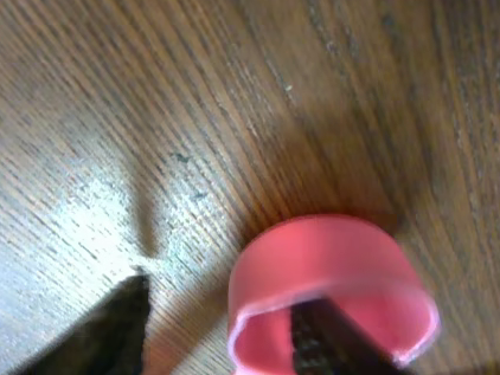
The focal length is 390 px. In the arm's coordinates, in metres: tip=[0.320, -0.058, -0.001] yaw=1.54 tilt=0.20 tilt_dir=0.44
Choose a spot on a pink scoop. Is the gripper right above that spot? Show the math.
Pink scoop: pixel (322, 256)
Spot straight below the gripper: (220, 261)
Error right in the picture: about 0.021 m
Error up in the picture: about 0.018 m
Picture right, in the arm's axes = (cos(yaw), sin(yaw)) = (cos(1.54), sin(1.54)) = (0.031, 1.000)
Picture up, in the arm's axes = (-sin(yaw), cos(yaw)) = (-1.000, 0.031)
Move = error right * picture right + error up * picture up = 0.021 * (0.031, 1.000) + 0.018 * (-1.000, 0.031) = (-0.017, 0.022) m
Target = tip + move = (0.320, -0.058) + (-0.017, 0.022) = (0.303, -0.036) m
Length of the move = sqrt((-0.017)^2 + 0.022^2) = 0.028 m
Lined up (within 0.02 m)? 0.028 >= 0.02, so no
